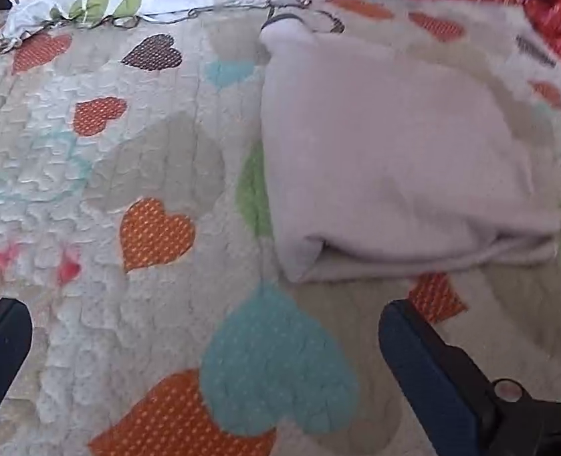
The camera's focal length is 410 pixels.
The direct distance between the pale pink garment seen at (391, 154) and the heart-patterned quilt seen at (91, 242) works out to 8.4 inches.
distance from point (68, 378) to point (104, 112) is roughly 10.4 inches
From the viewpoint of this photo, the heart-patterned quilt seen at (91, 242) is 10.3 inches away.
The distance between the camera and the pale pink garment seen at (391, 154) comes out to 10.8 inches.
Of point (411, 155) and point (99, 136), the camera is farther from point (99, 136).
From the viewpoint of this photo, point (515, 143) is 12.0 inches away.
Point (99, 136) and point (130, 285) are 6.7 inches apart.
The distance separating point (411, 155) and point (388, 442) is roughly 7.3 inches.
